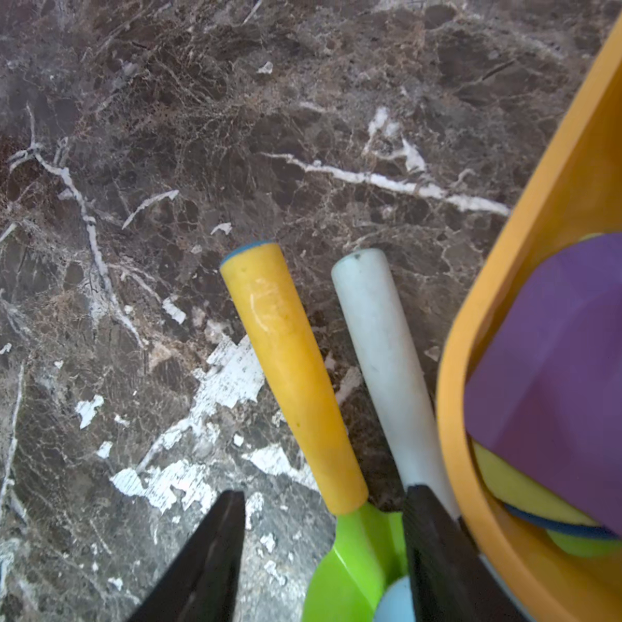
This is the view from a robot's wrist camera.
The shovel located at (364,562): how far in front of the fingers, along the direction the hand points?
approx. 1.5 cm
Horizontal and vertical move so the jaws point at the shovel located at (364,562)?
right by 1.7 cm, then down by 4.9 cm
